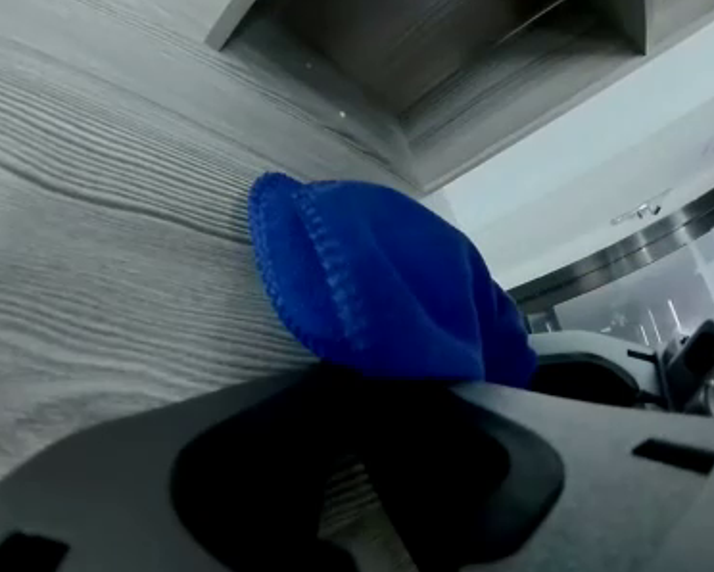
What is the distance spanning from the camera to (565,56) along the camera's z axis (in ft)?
0.650

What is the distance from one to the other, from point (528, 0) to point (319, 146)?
318 millimetres

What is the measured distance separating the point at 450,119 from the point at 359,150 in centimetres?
15.7

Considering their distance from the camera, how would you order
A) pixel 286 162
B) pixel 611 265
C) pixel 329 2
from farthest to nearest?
pixel 611 265
pixel 329 2
pixel 286 162

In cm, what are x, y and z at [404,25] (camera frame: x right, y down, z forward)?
(5.0, -27.1, 22.6)

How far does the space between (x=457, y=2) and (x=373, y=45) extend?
0.345 ft

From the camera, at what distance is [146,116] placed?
85 millimetres

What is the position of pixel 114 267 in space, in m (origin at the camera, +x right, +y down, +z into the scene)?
(-0.068, -0.002, 0.069)

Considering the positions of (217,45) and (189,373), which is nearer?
(189,373)

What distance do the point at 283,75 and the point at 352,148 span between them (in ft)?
0.247

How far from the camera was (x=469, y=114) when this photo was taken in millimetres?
275

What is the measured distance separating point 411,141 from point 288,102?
0.685 ft

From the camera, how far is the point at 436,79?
0.297m

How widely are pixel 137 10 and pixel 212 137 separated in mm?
94

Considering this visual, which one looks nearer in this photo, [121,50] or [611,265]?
[121,50]

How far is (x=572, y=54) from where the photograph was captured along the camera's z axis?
0.192m

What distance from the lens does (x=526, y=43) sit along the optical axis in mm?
227

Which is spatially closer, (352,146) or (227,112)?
(227,112)

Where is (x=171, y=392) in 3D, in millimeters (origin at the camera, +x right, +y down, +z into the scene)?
(-50, 31, 72)

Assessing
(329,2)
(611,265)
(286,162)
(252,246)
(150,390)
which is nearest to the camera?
(150,390)

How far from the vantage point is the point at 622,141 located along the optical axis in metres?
0.471

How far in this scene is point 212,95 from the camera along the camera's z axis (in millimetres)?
114

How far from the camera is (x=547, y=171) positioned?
0.559 meters
